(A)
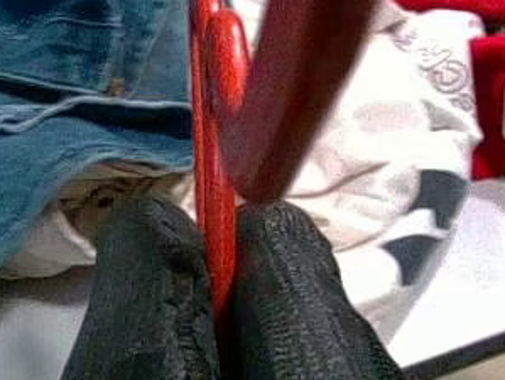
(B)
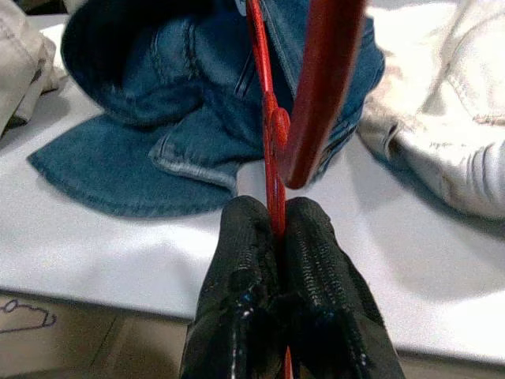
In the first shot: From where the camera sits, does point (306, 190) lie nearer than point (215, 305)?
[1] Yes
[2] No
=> 2
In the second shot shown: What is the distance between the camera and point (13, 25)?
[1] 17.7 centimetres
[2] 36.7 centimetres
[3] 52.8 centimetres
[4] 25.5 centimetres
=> 2
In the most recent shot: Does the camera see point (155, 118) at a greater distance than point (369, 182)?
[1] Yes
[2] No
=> 1
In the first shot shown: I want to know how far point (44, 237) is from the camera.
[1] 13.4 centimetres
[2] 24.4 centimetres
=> 2
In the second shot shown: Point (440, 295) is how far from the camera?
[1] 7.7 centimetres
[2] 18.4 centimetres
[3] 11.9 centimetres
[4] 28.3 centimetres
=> 2
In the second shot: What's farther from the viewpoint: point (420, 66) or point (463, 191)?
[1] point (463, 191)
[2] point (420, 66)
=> 2
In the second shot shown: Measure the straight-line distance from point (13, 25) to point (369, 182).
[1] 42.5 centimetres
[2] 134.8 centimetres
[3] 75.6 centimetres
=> 1
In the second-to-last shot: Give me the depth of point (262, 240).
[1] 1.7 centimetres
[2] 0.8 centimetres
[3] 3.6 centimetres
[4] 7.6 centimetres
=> 4
